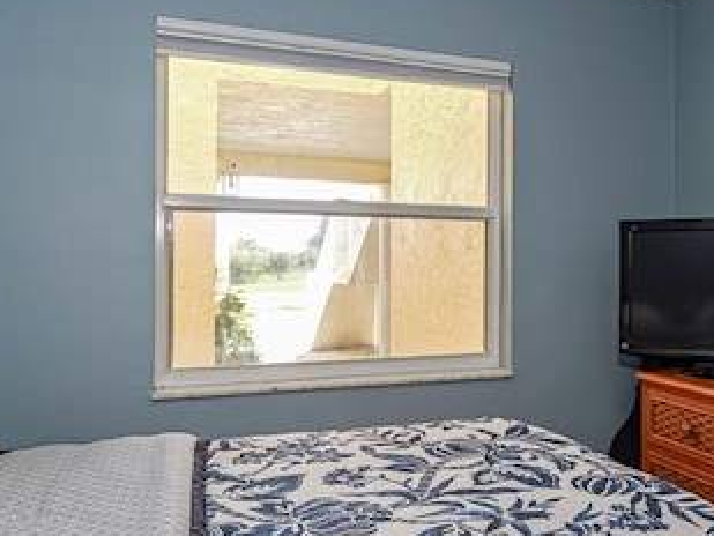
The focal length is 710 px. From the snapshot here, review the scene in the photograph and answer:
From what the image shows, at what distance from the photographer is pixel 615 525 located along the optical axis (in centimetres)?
126

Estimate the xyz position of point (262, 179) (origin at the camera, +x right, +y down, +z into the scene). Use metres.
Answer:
(-0.35, -0.36, 2.98)

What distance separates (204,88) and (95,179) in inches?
21.3

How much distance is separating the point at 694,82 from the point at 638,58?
0.29 m

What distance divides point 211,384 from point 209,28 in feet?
4.33

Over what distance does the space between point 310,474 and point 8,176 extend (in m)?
1.61

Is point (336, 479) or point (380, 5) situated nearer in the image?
point (336, 479)

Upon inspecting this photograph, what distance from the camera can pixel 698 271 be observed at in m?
2.62

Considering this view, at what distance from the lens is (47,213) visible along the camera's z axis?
2677 mm

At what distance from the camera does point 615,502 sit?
4.52ft

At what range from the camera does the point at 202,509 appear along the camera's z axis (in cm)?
150

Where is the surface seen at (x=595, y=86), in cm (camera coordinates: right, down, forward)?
(112, -85, 319)

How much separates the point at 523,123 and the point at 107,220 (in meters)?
1.70

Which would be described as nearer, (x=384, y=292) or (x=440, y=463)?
(x=440, y=463)

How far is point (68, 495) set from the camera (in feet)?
4.93

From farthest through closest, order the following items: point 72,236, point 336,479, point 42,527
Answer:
point 72,236 > point 336,479 > point 42,527

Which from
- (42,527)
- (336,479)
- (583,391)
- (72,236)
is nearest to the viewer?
(42,527)

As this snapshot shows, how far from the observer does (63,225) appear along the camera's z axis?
2688mm

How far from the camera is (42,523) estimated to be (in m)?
1.36

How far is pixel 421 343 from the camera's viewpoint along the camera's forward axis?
315 centimetres

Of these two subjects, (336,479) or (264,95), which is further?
(264,95)

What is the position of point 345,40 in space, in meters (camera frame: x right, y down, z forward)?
(-0.03, -0.91, 2.91)

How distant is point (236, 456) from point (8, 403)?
113 centimetres
